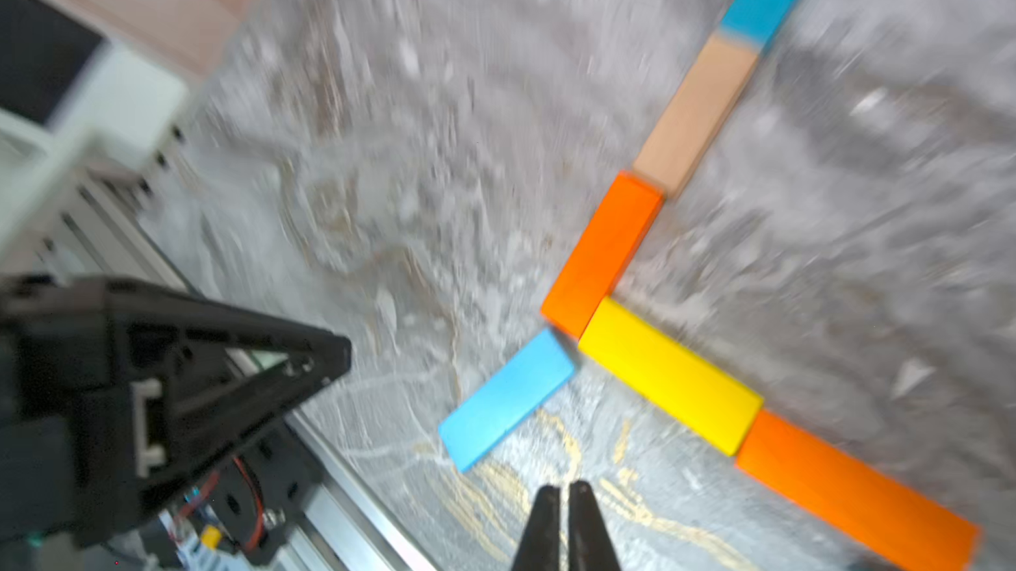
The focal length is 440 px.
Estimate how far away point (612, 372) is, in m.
0.230
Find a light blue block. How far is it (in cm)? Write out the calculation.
Pixel: (539, 367)
Edge pixels: (449, 452), (563, 347)
Size in pixels = sqrt((563 - 449)**2 + (452 - 347)**2) = 155 px
True size ~ 8.6 cm
Distance from the camera = focal length * true size / size in pixels = 440 * 8.6 / 155 = 24.4 cm
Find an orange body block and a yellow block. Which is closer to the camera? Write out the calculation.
Orange body block: pixel (925, 538), depth ~ 17.9 cm
Yellow block: pixel (660, 370), depth ~ 22.0 cm
Depths: 17.9 < 22.0
Answer: orange body block
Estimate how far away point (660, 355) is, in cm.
22.1
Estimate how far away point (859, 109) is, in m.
0.229
